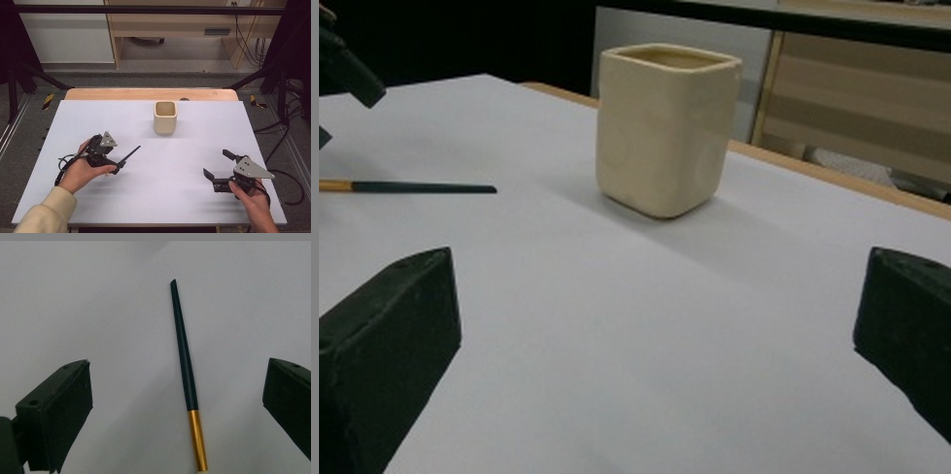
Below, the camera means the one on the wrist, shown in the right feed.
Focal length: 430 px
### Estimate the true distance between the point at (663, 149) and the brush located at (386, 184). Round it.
The point at (663, 149) and the brush located at (386, 184) sit about 8 inches from each other.

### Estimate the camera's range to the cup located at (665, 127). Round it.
In this image, the depth of the cup located at (665, 127) is roughly 11 inches.

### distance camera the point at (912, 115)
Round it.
The point at (912, 115) appears at a camera distance of 49 inches.

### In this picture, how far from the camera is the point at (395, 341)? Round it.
The camera is separated from the point at (395, 341) by 3 inches.

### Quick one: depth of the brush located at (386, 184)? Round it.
From the viewpoint of this photo, the brush located at (386, 184) is 13 inches away.

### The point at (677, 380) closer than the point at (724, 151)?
Yes.

